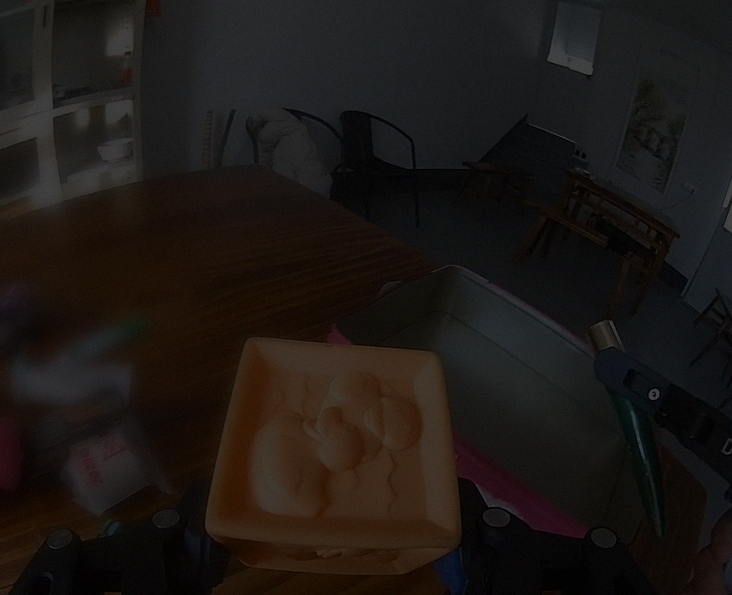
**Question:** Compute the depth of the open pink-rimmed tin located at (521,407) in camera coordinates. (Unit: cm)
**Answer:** The open pink-rimmed tin located at (521,407) is at a depth of 29.5 cm.

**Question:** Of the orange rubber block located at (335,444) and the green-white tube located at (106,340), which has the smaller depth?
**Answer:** Comparing the orange rubber block located at (335,444) with the green-white tube located at (106,340), the nearer to the camera is the orange rubber block.

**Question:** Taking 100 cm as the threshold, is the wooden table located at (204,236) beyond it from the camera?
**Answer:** No.

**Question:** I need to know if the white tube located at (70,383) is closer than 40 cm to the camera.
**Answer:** Yes.

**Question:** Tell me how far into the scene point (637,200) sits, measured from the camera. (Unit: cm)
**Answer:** The picture puts point (637,200) at a depth of 248.7 cm.

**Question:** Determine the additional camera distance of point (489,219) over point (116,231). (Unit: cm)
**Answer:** Seen from the camera, point (489,219) lies further off than point (116,231) by about 270.3 cm.

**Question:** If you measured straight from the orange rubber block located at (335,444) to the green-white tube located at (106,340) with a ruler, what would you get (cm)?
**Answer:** The vector from the orange rubber block located at (335,444) to the green-white tube located at (106,340) has a length of 27.7 cm.

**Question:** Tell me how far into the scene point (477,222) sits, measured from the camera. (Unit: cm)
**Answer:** Point (477,222) sits 299.8 cm from the camera.

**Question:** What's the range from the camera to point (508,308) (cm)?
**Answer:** Point (508,308) appears at a camera distance of 34.1 cm.

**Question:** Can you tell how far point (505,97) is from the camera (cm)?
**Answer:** The estimated depth of point (505,97) from the camera is 350.7 cm.

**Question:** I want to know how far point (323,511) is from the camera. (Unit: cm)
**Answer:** Point (323,511) sits 6.7 cm from the camera.

